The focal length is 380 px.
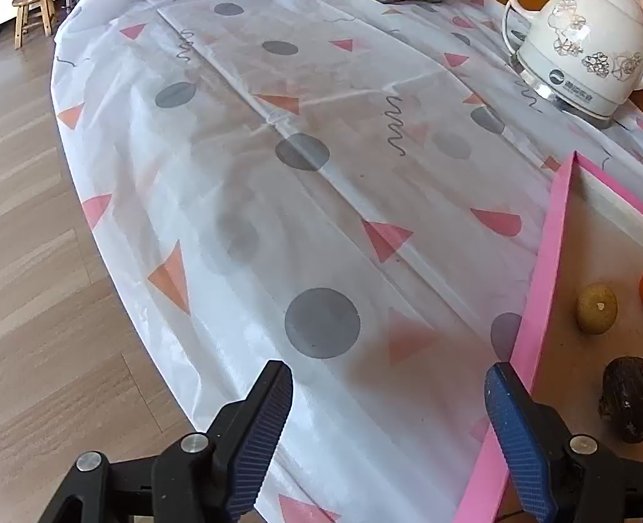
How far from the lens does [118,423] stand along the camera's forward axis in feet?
1.923

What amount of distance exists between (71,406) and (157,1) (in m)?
0.669

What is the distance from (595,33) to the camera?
0.909 feet

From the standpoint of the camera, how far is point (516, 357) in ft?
0.505

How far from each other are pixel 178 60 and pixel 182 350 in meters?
0.216

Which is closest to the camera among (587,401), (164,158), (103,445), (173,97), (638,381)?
(638,381)

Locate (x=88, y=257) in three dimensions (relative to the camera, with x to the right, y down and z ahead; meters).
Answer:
(-0.530, -0.010, 0.748)

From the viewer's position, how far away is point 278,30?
31.0 centimetres

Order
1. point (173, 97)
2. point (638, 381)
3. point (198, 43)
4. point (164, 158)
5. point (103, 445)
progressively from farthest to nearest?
point (103, 445)
point (198, 43)
point (173, 97)
point (164, 158)
point (638, 381)

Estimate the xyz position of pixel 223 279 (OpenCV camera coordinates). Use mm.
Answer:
(-45, 8, 170)

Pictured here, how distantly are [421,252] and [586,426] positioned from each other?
12.6cm

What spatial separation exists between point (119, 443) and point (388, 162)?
0.663 metres

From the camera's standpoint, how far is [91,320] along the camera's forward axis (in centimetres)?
67.9

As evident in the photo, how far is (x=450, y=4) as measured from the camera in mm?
477

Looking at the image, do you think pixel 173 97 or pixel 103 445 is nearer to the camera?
pixel 173 97

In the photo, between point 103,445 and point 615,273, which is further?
point 103,445

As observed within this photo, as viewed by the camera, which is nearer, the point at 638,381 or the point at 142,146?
the point at 638,381

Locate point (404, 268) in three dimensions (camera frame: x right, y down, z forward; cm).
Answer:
(3.9, 0.3, 18.0)

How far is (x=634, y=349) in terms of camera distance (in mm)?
175

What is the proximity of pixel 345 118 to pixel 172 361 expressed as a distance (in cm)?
18.1

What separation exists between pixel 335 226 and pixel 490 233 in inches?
3.70

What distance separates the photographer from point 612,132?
0.364 meters

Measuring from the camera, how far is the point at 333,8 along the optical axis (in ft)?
1.196
